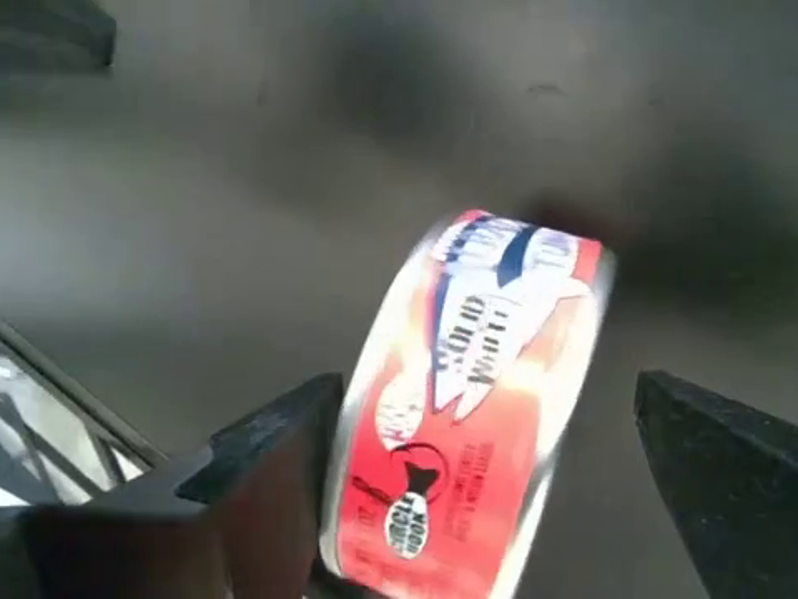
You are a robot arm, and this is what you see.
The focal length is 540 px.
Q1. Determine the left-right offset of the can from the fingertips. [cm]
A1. 0.6 centimetres to the left

